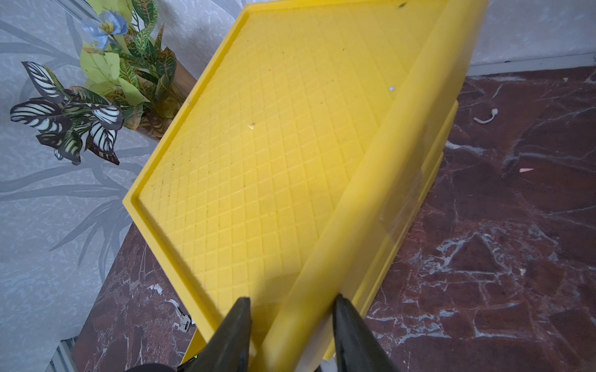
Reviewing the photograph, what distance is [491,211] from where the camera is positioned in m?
0.242

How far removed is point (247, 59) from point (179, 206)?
4.77 inches

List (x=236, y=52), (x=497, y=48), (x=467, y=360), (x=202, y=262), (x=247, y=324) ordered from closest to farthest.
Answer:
1. (x=247, y=324)
2. (x=202, y=262)
3. (x=236, y=52)
4. (x=467, y=360)
5. (x=497, y=48)

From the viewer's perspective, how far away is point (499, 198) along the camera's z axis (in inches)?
9.56

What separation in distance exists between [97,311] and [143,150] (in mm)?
414

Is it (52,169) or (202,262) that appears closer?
(202,262)

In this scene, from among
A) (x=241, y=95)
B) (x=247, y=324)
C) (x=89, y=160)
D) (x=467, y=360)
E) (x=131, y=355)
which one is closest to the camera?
(x=247, y=324)

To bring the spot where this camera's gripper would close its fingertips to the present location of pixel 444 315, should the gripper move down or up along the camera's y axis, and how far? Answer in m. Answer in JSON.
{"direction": "down", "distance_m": 0.082}

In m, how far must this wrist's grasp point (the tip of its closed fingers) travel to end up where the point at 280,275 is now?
0.014

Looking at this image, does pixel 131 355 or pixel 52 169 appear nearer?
pixel 131 355

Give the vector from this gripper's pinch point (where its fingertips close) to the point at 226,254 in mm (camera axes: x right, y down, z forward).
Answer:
(-37, -16, 20)

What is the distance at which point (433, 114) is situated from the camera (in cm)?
9.5

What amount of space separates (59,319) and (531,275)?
0.941 m

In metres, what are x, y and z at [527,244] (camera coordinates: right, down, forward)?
(0.249, 0.056, 0.220)

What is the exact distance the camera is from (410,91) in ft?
0.295

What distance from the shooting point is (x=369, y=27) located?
12.0 centimetres

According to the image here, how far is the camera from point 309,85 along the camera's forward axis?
0.128 metres

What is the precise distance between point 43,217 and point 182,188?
0.613m

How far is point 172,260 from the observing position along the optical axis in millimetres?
131

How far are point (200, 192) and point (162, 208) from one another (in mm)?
39

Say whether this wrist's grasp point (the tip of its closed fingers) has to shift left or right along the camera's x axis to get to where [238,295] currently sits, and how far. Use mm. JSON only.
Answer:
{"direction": "left", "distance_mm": 27}

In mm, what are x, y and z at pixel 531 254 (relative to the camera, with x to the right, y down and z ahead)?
(249, 65, 217)

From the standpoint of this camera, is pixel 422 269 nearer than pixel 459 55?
No

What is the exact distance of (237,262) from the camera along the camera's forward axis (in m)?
0.109

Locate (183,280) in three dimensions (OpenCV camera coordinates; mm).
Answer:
(-62, 50, 120)

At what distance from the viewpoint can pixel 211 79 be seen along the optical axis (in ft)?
0.615

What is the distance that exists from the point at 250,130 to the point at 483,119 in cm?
31.6
